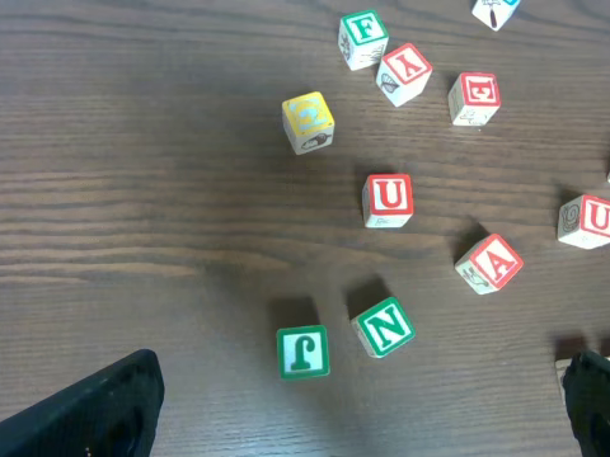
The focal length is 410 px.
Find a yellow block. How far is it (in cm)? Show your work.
Location: (308, 113)
Edges: (289, 120), (326, 108)
Size in pixels = √((326 - 289)² + (120 - 108)²) = 39 px
True size ≈ 2.8 cm
Depth = focal length · true size / size in pixels = 410 · 2.8 / 39 = 29.4 cm
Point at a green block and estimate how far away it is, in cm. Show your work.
Location: (301, 340)
Edges: (300, 328), (306, 377)
Size in pixels = √((306 - 300)² + (377 - 328)²) = 49 px
True size ≈ 2.9 cm
Depth = focal length · true size / size in pixels = 410 · 2.9 / 49 = 24.3 cm
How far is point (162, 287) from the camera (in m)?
0.279
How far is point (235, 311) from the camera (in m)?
0.281
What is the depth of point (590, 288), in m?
0.323
